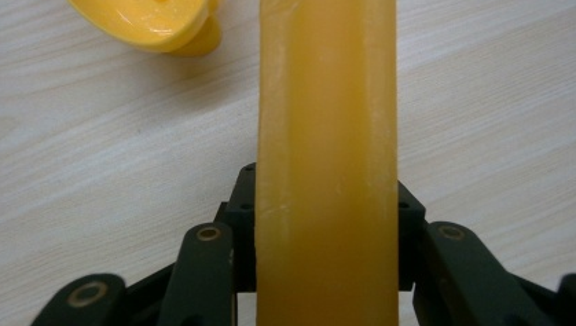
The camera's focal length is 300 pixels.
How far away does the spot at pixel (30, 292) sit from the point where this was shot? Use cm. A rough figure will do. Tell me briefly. It's roughly 16 cm from the lens.
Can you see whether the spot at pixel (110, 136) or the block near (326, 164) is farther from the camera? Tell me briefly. The spot at pixel (110, 136) is the more distant one.
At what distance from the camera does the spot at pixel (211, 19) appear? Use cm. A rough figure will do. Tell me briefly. Depth: 16 cm.
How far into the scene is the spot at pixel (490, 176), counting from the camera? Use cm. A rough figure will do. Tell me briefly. Its depth is about 18 cm.
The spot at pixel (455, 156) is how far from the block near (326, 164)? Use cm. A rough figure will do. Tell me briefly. It comes to 15 cm.
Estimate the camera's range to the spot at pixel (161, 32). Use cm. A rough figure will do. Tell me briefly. Roughly 13 cm from the viewpoint.
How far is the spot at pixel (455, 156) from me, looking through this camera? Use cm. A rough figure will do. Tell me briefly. The depth is 18 cm.
